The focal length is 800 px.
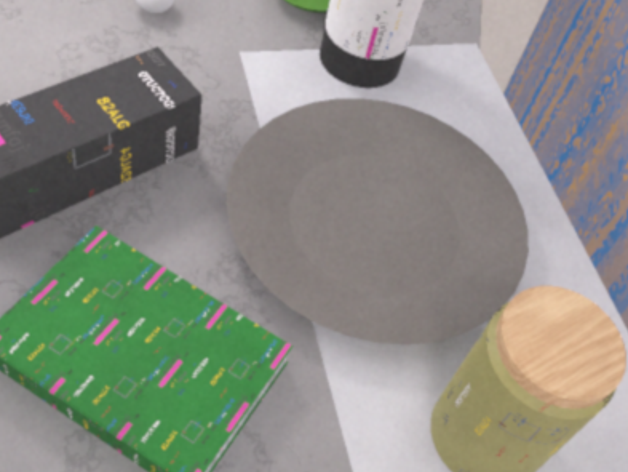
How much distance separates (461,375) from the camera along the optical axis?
54.4 centimetres

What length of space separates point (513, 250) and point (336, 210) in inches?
6.24

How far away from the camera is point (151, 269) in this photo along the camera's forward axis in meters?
0.61

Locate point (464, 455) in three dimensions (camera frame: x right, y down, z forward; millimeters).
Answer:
(104, 151, 557)

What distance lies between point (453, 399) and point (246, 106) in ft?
1.19

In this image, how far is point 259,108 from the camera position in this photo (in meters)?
0.77

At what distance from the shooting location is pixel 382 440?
0.59 metres

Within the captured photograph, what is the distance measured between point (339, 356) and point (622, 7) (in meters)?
1.10

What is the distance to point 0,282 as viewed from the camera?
61.7cm

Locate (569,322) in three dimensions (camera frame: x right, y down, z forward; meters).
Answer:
(0.158, 0.053, 0.494)

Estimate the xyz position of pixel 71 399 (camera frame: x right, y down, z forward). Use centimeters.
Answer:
(-16.5, 11.0, 54.5)

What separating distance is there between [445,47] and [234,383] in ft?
1.58

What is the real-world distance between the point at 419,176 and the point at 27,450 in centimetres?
40.9

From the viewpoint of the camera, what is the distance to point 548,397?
18.43 inches

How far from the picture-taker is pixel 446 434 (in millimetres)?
568

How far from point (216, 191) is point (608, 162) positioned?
0.88 m

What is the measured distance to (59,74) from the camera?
2.481ft

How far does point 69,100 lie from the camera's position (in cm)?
64.5
